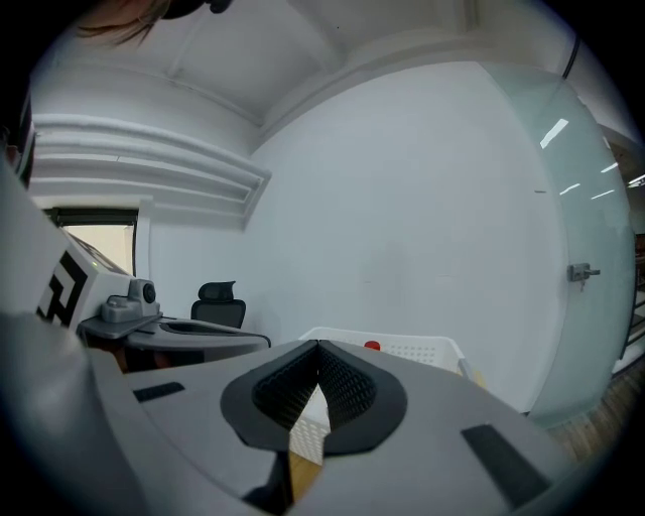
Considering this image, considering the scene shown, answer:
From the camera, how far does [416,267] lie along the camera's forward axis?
0.714 metres

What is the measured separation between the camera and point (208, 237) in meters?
1.241

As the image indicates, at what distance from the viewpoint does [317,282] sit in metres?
1.042

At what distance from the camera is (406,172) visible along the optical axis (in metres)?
0.707

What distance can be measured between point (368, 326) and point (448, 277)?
20.48 inches

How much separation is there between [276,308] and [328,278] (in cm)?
61.0

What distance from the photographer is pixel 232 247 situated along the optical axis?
1.436 meters

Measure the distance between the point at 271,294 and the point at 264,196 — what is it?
3.058 feet

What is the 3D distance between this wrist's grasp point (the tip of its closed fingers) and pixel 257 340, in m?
0.050

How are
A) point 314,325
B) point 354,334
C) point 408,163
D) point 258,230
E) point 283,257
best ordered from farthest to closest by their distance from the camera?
point 258,230
point 283,257
point 314,325
point 408,163
point 354,334

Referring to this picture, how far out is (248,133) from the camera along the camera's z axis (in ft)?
4.782

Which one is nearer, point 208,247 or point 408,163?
point 408,163

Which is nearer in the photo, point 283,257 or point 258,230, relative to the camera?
point 283,257

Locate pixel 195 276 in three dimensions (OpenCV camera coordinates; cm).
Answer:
(-113.3, 12.4, 112.2)

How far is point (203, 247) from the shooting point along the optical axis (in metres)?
1.200

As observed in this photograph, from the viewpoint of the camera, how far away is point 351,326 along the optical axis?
0.918 meters

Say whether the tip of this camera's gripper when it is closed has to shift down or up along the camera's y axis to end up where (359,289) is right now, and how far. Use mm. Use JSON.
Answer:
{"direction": "down", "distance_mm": 109}

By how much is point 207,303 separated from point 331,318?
0.950 metres

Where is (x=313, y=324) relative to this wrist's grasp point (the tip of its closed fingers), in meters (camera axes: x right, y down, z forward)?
(-0.056, 0.400, 0.971)

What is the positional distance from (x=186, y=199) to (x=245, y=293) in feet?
3.629

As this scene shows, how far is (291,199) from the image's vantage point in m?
1.146

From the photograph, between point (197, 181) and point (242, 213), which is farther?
point (242, 213)

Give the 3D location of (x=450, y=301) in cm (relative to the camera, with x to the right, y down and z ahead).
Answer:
(64.7, 19.7, 62.1)

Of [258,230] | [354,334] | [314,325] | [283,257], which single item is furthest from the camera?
[258,230]

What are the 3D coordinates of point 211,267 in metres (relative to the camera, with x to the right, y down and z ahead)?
(-1.050, 0.046, 1.253)

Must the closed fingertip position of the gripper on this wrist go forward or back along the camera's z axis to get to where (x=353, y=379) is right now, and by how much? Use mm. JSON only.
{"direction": "back", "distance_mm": 36}

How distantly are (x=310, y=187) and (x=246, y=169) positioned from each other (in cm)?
63.5
